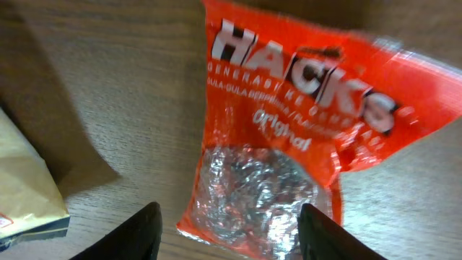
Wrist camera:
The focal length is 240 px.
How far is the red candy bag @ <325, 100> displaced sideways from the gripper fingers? 1.8 inches right
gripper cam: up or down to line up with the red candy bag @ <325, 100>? Up
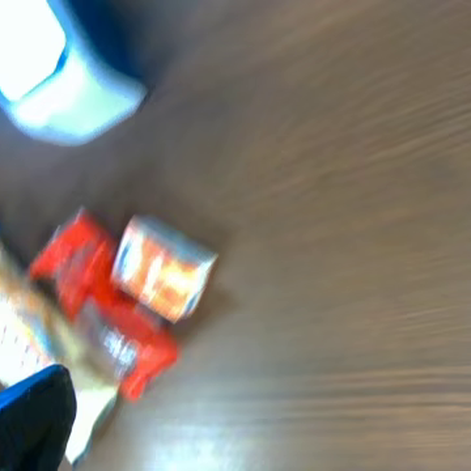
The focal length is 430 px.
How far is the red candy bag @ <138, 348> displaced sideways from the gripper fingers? 4.4 inches left
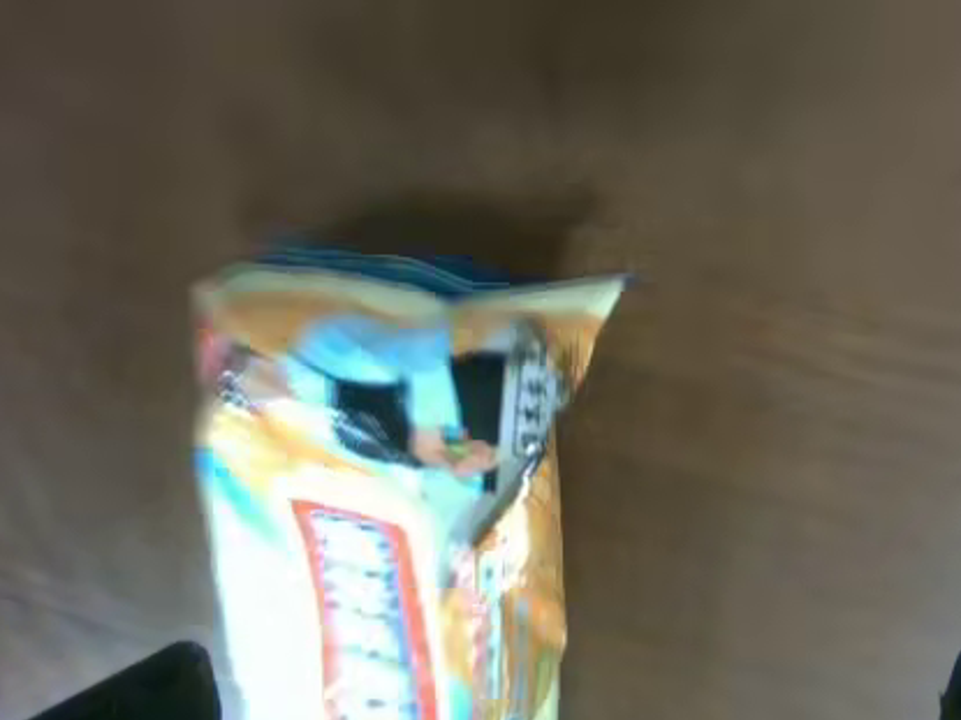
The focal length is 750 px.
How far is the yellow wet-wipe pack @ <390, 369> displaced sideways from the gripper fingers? 1.8 inches left
